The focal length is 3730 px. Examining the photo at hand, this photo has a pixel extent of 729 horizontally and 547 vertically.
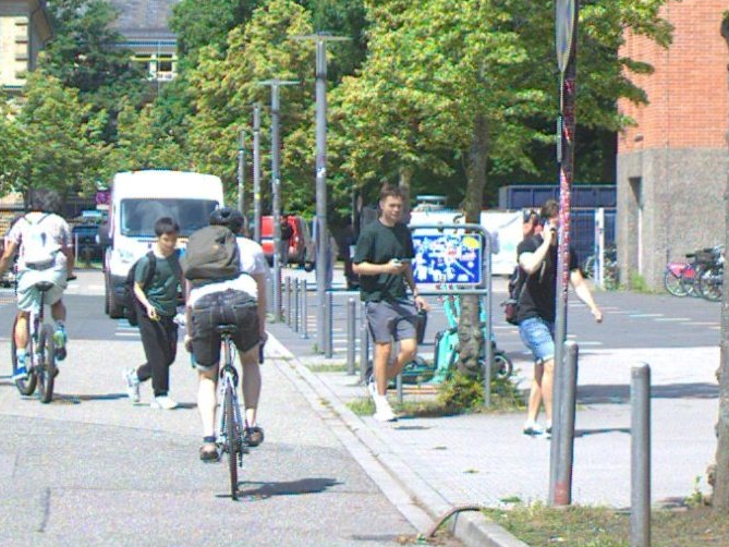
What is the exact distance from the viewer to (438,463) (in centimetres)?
2531

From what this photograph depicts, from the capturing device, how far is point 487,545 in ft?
62.4

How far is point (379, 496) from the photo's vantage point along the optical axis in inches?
883

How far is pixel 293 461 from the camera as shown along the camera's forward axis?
25.3 metres

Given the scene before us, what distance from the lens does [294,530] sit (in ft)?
65.4

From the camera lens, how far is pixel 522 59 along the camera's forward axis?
104ft

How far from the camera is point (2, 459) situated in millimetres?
24775

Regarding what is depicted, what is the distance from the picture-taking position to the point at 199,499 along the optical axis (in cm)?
2168

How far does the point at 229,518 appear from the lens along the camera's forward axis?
20554 millimetres

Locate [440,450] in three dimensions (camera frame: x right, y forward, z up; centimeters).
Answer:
(54, 2662, -125)
